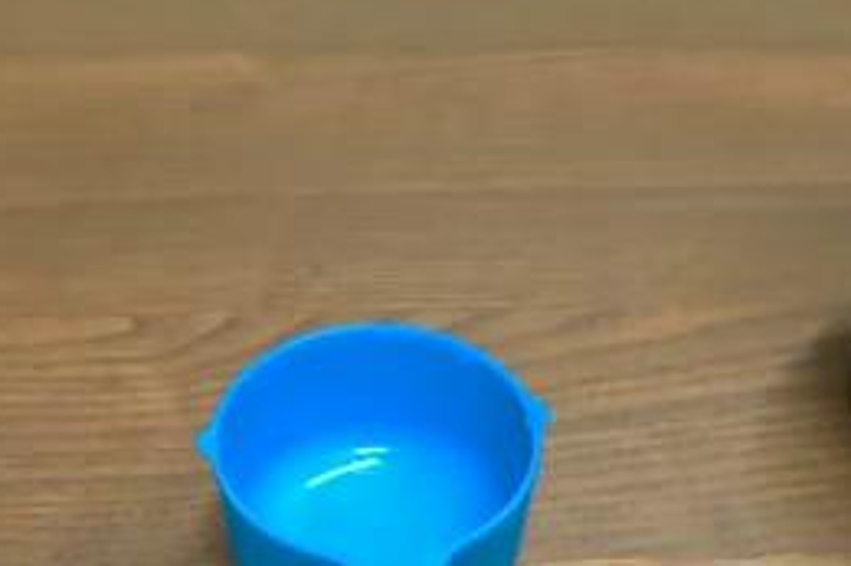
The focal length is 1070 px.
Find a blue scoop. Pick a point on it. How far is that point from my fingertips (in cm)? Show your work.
Where the fingertips would meet: pixel (393, 551), depth ≈ 9.5 cm
Blue scoop: pixel (374, 440), depth ≈ 33.0 cm
Forward = object depth - fingertip depth = 33.0 - 9.5 = 23.5 cm
Right of the fingertips ≈ -0.8 cm
Down from the fingertips ≈ 4.8 cm
Total distance = sqrt(forward^2 + right^2 + down^2) = sqrt(23.5^2 + (-0.8)^2 + 4.8^2) = 24.0 cm
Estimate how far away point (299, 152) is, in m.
0.51
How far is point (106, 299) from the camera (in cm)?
41.0
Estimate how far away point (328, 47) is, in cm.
61.9
